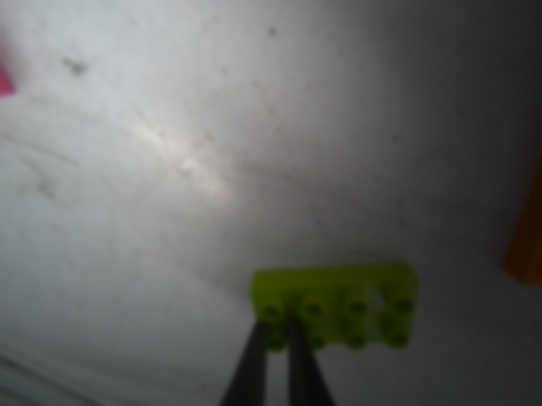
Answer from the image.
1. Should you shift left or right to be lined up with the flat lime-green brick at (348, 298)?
Right
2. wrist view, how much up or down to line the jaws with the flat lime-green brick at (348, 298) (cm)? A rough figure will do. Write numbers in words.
Two centimetres up
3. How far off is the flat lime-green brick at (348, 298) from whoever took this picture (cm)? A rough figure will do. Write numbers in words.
Nine centimetres
